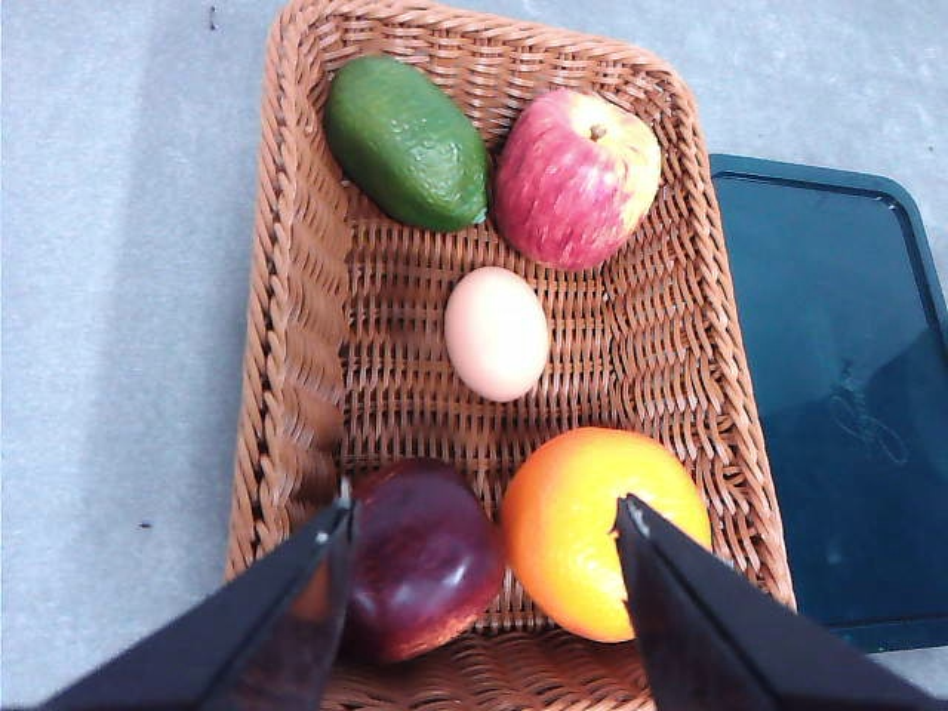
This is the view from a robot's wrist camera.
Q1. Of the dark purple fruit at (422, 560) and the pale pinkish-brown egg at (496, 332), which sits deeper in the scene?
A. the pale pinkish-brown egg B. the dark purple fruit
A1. A.

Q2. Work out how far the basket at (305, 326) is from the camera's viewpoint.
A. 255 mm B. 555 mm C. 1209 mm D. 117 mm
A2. A.

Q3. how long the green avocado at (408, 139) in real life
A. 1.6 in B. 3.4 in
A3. B.

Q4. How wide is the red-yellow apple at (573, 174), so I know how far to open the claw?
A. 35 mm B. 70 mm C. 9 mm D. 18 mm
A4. B.

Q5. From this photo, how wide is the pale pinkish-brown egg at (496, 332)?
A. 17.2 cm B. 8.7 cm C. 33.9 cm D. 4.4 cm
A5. D.

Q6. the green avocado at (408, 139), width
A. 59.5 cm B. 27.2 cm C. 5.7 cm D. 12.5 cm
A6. C.

